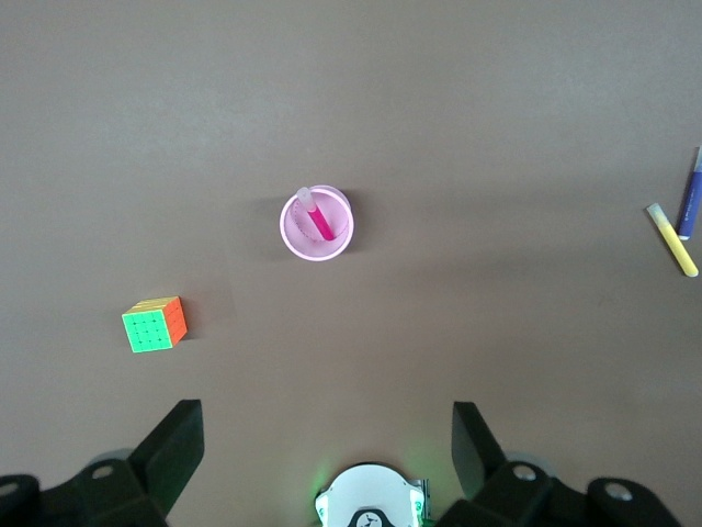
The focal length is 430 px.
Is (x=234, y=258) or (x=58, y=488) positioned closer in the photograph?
(x=58, y=488)

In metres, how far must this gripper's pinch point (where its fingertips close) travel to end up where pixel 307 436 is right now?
0.58

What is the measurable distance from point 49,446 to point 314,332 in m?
0.50

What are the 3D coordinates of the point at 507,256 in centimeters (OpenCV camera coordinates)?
(22.4, -1.7, 62.1)

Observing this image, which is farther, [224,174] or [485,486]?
[224,174]

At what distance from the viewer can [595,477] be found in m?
0.72

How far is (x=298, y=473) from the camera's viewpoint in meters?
0.72

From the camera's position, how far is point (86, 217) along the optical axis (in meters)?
0.61

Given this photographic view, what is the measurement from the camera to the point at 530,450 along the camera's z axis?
70.6 cm

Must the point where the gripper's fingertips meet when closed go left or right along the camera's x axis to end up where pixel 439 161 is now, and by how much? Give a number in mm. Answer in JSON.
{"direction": "right", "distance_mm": 128}

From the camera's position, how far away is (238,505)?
29.14 inches

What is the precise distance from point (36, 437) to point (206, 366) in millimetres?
328

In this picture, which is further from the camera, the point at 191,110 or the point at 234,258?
the point at 234,258

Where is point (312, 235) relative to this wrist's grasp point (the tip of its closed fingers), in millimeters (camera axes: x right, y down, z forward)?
(-50, -109, 444)

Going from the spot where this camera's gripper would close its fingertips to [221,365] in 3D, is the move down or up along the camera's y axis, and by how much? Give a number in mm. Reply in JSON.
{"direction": "down", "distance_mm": 91}

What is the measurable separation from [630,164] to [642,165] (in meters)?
0.02

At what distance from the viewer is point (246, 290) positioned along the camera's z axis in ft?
2.09

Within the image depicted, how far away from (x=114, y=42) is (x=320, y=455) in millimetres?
681

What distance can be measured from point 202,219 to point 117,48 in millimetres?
243

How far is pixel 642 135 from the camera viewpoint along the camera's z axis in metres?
0.58

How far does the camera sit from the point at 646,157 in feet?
1.91

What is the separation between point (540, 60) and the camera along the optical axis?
1.813 ft

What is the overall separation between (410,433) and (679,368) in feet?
1.44

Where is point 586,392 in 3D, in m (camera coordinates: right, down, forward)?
(0.373, 0.200, 0.678)

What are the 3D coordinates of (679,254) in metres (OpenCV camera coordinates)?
(0.470, -0.020, 0.608)

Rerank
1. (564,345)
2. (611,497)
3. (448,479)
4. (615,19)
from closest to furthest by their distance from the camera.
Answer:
(611,497) < (615,19) < (564,345) < (448,479)

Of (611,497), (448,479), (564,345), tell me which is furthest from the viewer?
(448,479)
